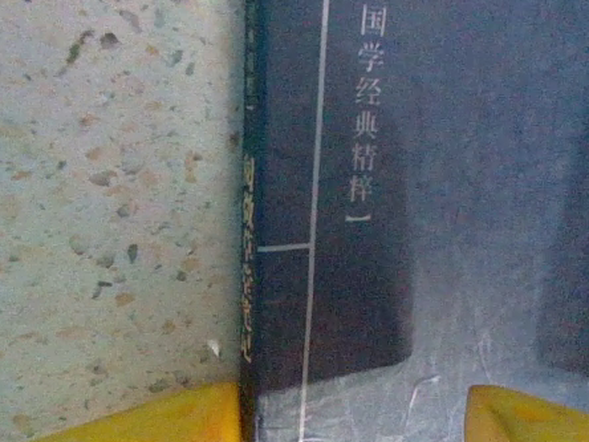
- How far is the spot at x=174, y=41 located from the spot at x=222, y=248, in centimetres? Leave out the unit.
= 3.3
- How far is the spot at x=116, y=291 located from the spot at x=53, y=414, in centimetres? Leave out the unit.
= 2.3
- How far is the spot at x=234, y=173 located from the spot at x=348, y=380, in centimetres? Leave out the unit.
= 4.6
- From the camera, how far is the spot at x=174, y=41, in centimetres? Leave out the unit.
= 7.7
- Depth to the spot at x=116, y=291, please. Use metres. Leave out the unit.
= 0.084
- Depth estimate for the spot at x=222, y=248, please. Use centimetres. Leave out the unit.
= 8.9
